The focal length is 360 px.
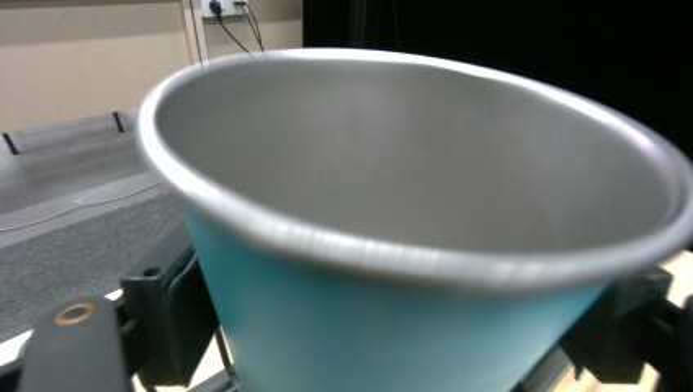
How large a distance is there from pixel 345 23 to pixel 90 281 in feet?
3.925

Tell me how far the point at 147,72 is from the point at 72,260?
26.73 inches

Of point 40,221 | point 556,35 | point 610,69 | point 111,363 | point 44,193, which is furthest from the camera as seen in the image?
point 44,193

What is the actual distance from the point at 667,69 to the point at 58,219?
5.881 ft

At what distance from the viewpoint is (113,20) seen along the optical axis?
43.83 inches

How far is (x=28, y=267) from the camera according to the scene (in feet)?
3.566

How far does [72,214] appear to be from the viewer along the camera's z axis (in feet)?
4.249

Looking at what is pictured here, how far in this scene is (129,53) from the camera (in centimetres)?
118.9

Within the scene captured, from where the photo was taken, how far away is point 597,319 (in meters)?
0.069

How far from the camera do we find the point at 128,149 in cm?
168.8

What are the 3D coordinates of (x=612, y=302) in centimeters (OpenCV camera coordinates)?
(4.9, 2.0, 6.5)

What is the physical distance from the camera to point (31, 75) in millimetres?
1066

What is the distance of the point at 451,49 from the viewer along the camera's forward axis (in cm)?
108.9

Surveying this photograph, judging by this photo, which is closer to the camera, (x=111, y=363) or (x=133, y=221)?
(x=111, y=363)

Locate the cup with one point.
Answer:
(409, 203)

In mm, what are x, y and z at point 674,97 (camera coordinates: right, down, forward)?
(636, -193, 684)

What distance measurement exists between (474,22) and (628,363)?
1105 millimetres

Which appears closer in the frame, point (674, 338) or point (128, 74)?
point (674, 338)
